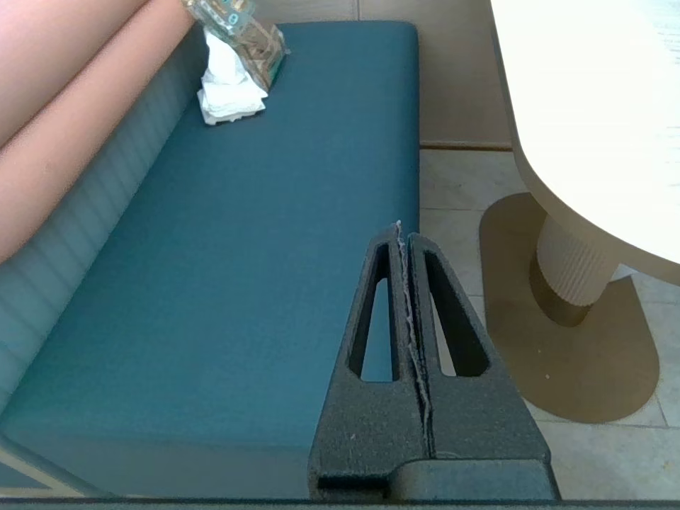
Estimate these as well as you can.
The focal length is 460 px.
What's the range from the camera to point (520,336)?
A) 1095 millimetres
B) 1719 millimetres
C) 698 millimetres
A) 1095 millimetres
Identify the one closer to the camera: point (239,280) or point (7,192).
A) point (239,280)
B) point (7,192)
B) point (7,192)
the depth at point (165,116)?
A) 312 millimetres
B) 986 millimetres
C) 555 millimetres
B) 986 millimetres
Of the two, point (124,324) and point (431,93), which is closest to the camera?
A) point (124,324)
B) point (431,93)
A) point (124,324)
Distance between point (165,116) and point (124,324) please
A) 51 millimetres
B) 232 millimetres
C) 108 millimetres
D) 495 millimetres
D) 495 millimetres
